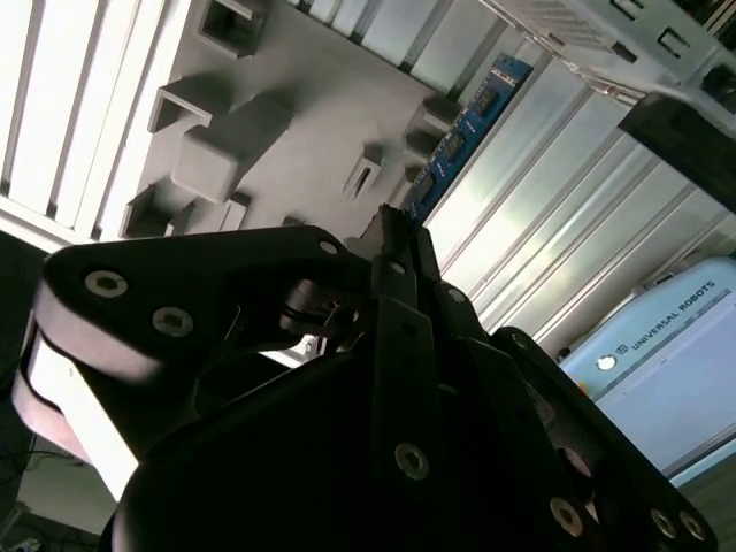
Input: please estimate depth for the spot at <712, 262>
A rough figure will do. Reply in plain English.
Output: Relative to the camera, the spot at <712, 262> sits at a depth of 14 in.
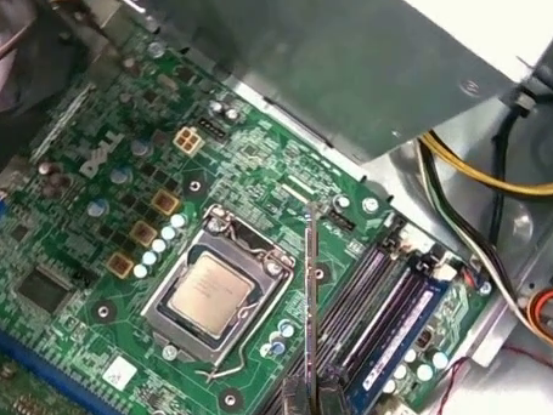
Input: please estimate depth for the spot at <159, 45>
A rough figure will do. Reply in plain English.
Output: Relative to the camera, the spot at <159, 45> sits at a depth of 9 in.
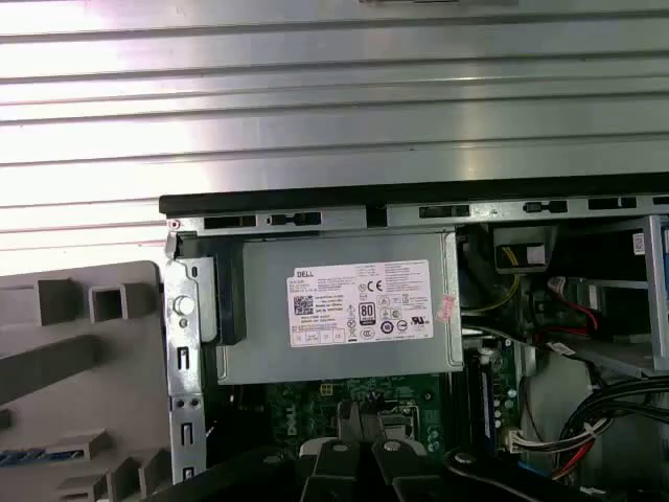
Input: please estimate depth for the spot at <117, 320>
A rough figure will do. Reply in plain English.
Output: Relative to the camera, the spot at <117, 320> sits at a depth of 15 in.
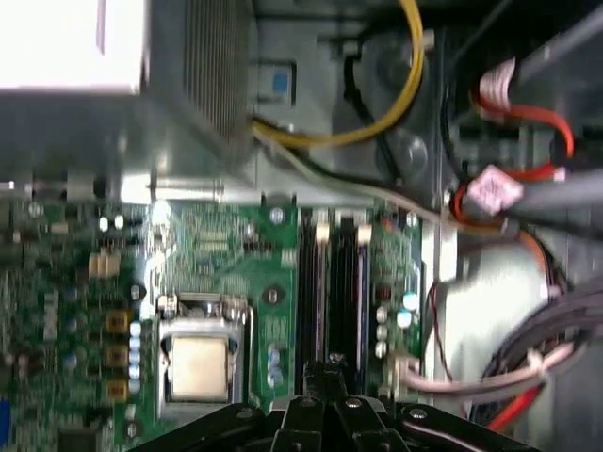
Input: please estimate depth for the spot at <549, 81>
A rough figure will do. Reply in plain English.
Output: Relative to the camera, the spot at <549, 81> sits at a depth of 6 in.
